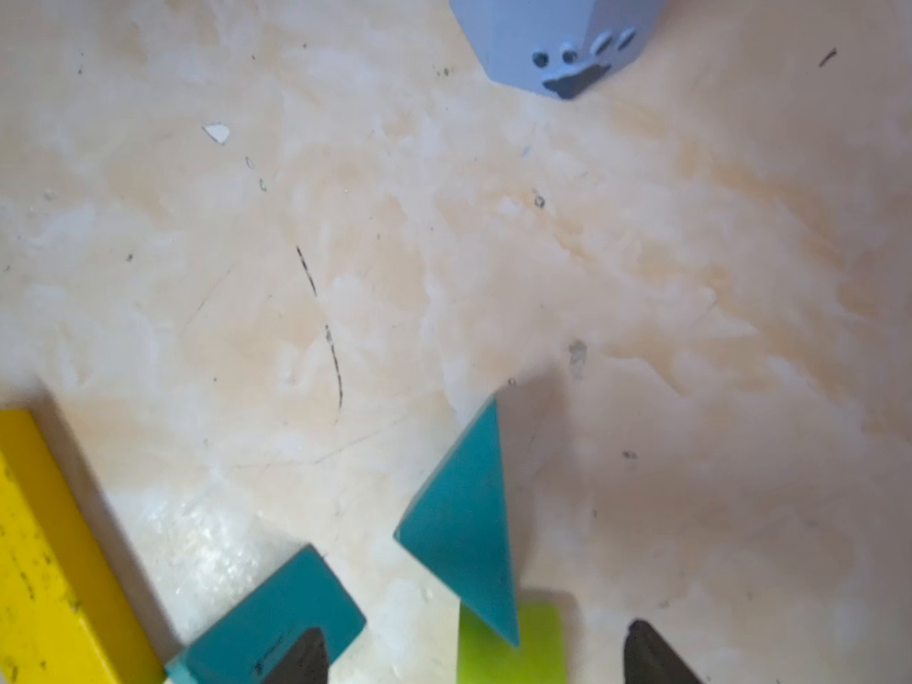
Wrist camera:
Question: To centre the teal block @ (x=221, y=667) by extending the frame, which side should I extend, right or left?
Answer: left

Question: If the teal block @ (x=221, y=667) and the teal triangle traded places in a tray, with the teal triangle moving to where the teal block @ (x=221, y=667) is, which way in the image would the teal triangle move, right or left?
Answer: left

